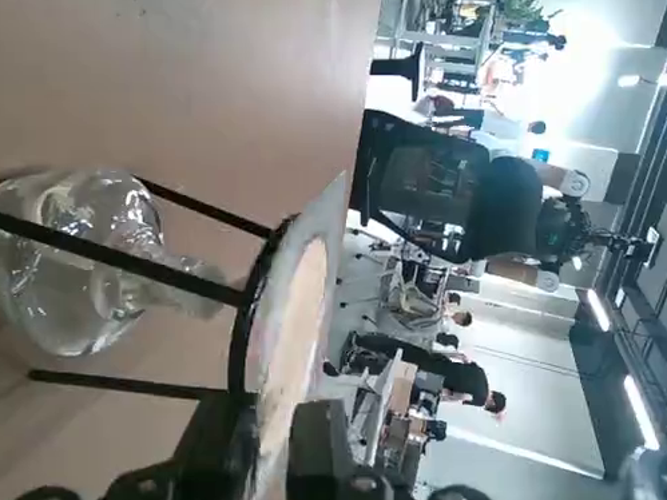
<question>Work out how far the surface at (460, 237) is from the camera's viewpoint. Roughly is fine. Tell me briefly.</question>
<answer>Close to 6 feet.</answer>
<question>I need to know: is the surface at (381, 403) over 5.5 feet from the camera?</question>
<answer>Yes.</answer>
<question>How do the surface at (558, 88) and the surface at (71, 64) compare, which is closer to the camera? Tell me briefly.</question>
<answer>It's the surface at (71, 64).</answer>
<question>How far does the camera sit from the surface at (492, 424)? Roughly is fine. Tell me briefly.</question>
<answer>Estimated at 16 feet.</answer>
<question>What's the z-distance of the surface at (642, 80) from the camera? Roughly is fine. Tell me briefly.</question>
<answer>The camera is 17 feet from the surface at (642, 80).</answer>
